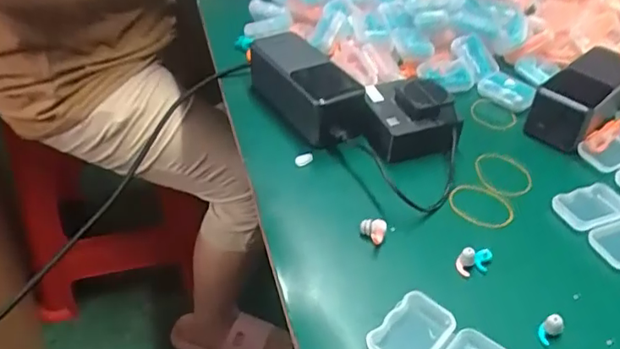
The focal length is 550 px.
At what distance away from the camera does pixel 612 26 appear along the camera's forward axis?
0.623 m

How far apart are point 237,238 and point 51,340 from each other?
0.561 meters

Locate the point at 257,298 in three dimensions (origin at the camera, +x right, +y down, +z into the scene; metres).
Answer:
(-0.100, 0.236, 1.054)

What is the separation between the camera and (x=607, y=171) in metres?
0.466

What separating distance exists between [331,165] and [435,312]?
0.160m

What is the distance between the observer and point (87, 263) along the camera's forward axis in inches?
45.04

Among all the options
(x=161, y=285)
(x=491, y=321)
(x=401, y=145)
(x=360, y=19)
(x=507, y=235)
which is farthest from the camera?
(x=161, y=285)

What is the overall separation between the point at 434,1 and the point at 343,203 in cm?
27.0

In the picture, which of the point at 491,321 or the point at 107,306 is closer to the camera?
the point at 491,321

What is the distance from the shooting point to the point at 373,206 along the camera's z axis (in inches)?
17.00

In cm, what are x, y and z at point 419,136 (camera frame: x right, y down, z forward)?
(9.3, -3.2, 46.8)

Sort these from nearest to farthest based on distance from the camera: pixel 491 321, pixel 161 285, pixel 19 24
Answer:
pixel 491 321 → pixel 19 24 → pixel 161 285

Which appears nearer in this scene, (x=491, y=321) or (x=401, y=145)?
(x=491, y=321)

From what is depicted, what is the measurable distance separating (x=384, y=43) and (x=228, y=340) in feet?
2.487

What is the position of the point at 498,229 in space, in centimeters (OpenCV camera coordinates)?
(14.4, 4.2, 42.1)

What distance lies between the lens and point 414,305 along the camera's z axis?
1.168 feet

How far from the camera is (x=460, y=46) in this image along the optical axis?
573mm

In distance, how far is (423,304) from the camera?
0.357 metres

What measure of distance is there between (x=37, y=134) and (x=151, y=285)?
16.09 inches

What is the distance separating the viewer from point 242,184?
2.761ft

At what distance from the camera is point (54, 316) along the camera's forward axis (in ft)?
3.938

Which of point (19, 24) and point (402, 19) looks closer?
point (402, 19)

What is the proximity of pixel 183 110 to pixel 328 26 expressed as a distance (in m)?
0.278
